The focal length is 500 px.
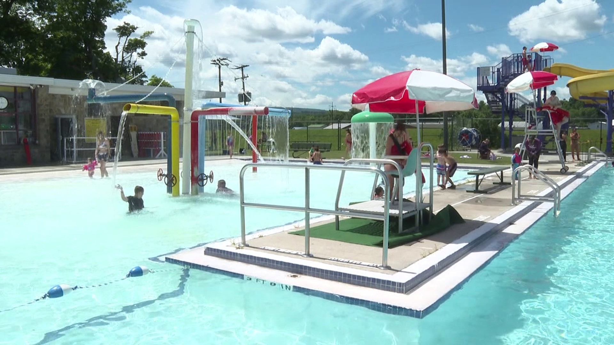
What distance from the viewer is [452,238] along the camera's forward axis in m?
6.89

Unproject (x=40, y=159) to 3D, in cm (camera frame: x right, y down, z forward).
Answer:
(-1232, -58, 2314)

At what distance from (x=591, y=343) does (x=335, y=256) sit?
2.71 metres

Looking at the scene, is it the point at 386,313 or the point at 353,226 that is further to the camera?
the point at 353,226

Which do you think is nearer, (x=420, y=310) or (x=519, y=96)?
(x=420, y=310)

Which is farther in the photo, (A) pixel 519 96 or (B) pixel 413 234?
(A) pixel 519 96

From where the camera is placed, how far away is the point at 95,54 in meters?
43.6

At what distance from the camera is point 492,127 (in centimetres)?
3759

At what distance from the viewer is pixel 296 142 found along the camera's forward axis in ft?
103

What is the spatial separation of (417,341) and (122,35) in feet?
169

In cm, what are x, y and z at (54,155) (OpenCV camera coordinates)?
(-1209, -80, 2397)

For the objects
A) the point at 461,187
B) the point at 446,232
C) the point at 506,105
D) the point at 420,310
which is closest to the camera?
the point at 420,310

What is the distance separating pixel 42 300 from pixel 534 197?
31.5ft

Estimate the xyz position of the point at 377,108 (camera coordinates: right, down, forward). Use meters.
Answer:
(1.21, -1.10, 8.60)

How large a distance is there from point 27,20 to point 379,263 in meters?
41.5

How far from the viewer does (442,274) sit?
18.0 ft

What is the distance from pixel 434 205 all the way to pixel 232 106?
5574 millimetres

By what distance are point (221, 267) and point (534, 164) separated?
12945 millimetres

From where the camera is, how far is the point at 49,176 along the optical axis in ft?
58.3

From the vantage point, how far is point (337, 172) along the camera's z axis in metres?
22.0

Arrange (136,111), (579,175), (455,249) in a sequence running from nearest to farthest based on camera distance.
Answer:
1. (455,249)
2. (136,111)
3. (579,175)

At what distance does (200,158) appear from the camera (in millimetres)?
12508

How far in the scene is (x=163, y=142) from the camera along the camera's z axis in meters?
29.3
